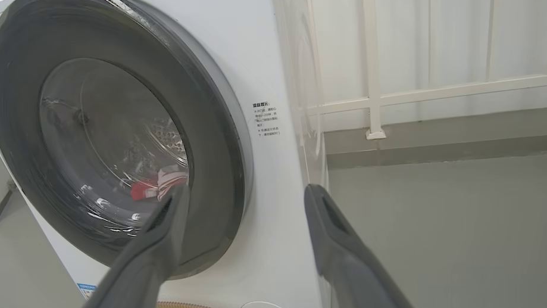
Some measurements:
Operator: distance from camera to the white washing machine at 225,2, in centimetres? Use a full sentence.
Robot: From the lens, the white washing machine at 225,2 is about 31.1 centimeters away.
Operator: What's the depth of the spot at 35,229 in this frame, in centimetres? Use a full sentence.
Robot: The z-distance from the camera to the spot at 35,229 is 108.6 centimeters.
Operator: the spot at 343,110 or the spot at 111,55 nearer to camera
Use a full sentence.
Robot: Between the spot at 111,55 and the spot at 343,110, the nearer to the camera turns out to be the spot at 111,55.
